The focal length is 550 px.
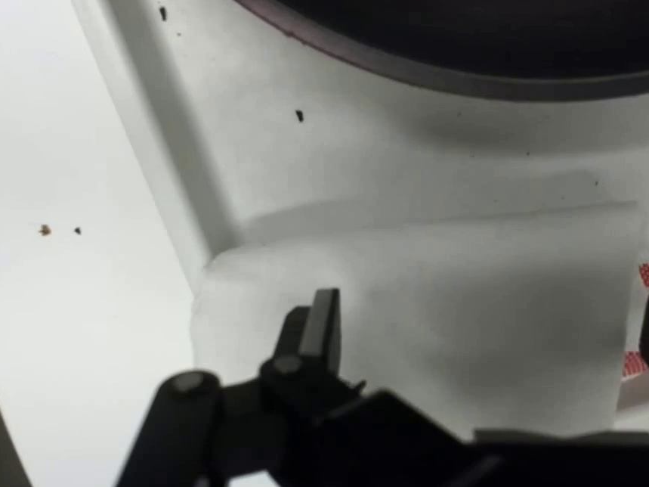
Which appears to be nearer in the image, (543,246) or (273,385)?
(273,385)

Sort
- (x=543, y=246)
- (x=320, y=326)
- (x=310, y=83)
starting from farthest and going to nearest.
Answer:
(x=310, y=83) → (x=543, y=246) → (x=320, y=326)

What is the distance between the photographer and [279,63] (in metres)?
0.222

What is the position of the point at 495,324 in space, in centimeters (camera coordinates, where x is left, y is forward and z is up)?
(-5.9, 18.5, -2.8)

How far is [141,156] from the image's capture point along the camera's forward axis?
8.43 inches

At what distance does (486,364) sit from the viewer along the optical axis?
0.188 metres

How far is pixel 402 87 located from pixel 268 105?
0.176 feet

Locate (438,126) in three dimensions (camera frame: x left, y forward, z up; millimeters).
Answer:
(-45, 216, 46)

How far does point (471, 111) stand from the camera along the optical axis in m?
0.212

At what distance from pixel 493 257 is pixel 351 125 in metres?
0.080

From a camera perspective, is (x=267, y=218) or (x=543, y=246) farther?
(x=267, y=218)

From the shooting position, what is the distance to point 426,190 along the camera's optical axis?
221 millimetres

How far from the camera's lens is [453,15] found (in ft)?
0.656

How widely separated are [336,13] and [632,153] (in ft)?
0.405

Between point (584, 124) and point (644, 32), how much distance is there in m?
0.037

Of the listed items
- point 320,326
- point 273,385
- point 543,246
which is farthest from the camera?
point 543,246

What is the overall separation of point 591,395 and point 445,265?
0.070m

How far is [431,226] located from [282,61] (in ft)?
0.292

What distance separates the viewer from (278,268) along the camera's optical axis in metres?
0.197

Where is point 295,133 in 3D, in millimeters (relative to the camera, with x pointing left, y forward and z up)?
(11, 226, 44)

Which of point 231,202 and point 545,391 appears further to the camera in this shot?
point 231,202

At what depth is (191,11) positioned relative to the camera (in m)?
0.223

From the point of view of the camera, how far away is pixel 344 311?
19.2 centimetres
